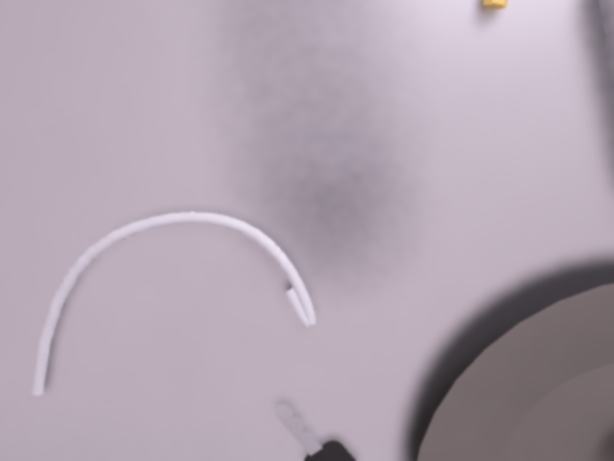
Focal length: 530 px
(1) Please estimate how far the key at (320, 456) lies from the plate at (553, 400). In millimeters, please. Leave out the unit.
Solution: 119
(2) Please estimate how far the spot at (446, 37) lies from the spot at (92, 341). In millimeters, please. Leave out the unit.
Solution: 214
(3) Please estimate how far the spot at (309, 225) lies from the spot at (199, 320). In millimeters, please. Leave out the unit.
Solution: 70
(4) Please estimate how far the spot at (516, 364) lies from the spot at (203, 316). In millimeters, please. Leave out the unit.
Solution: 148
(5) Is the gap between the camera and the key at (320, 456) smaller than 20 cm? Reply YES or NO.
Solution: NO.
